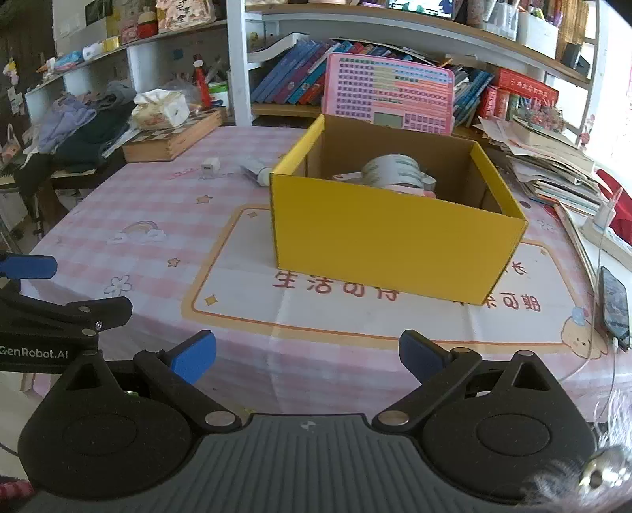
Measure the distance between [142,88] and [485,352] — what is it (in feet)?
3.736

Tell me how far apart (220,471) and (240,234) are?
355mm

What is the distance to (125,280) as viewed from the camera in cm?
31.6

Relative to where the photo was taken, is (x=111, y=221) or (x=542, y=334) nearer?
(x=542, y=334)

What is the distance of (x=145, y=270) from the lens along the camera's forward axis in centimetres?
33.0

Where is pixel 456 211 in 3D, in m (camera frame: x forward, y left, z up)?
(0.225, -0.127, 0.044)

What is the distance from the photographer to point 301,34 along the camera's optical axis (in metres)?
0.626

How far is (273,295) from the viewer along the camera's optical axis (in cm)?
30.6

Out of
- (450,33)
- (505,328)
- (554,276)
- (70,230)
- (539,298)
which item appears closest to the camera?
(505,328)

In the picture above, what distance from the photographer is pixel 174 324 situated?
0.276 meters

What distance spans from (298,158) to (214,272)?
6.29 inches

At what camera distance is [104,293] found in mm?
301

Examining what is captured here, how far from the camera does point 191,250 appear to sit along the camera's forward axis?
35.6 centimetres

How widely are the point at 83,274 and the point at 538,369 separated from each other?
457mm

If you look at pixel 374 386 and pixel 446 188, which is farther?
pixel 446 188

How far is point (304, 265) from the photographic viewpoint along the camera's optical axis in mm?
319

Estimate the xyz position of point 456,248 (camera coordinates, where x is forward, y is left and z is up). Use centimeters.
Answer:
(25.1, -14.1, 1.4)

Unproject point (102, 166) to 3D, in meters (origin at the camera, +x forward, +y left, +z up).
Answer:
(0.550, 0.482, 0.230)

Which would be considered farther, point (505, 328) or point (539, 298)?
point (539, 298)

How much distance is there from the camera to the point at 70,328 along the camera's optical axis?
9.6 centimetres

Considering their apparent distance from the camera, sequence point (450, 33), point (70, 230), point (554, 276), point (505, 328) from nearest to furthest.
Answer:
1. point (505, 328)
2. point (554, 276)
3. point (70, 230)
4. point (450, 33)

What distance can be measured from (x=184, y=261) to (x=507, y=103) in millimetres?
919

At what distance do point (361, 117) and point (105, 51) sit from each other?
2.982ft
